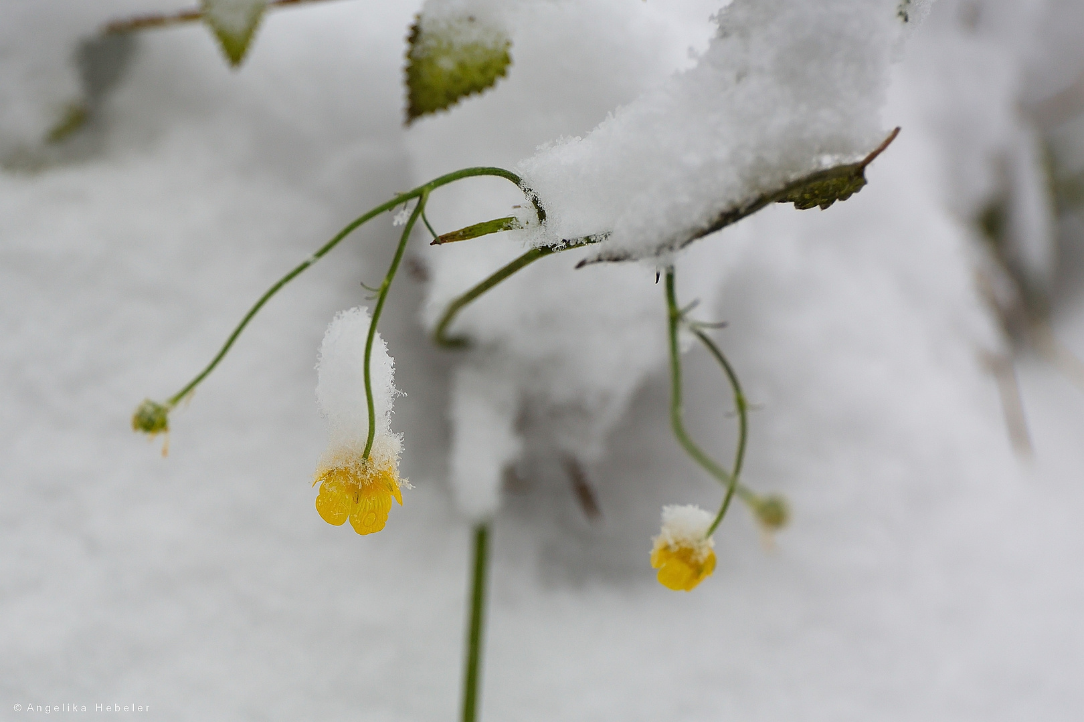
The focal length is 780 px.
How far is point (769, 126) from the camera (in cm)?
11.3
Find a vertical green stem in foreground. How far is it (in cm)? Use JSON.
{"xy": [381, 309], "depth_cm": 12.0}
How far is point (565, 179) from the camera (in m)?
0.122
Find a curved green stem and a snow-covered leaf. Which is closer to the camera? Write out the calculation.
Curved green stem: at (335, 241), depth ~ 13.2 cm
Snow-covered leaf: at (790, 193), depth ~ 11.0 cm
Depths: 11.0 < 13.2
Closer to the camera: snow-covered leaf
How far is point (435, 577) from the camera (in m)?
0.195
